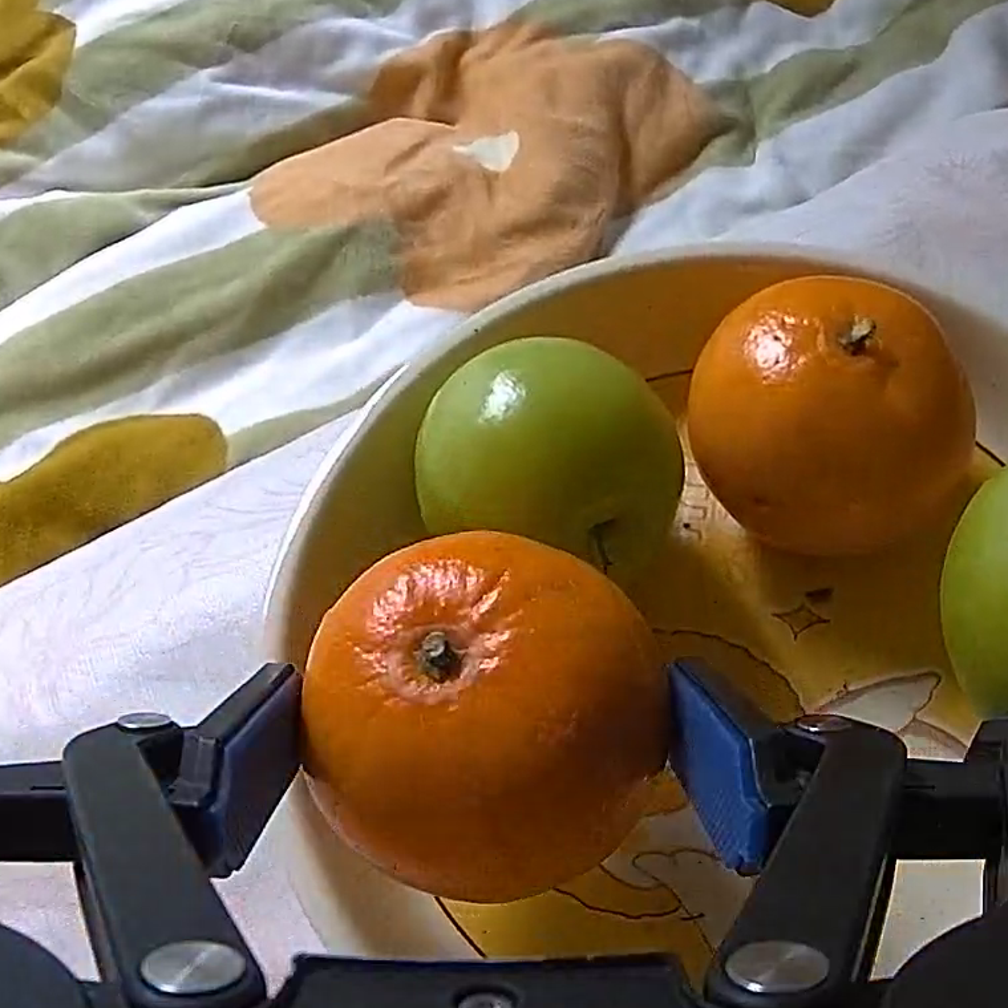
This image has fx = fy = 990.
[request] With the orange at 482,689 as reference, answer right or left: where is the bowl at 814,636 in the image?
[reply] right
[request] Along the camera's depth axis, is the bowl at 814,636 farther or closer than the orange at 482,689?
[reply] farther
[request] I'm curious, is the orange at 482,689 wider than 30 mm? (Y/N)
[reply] Y
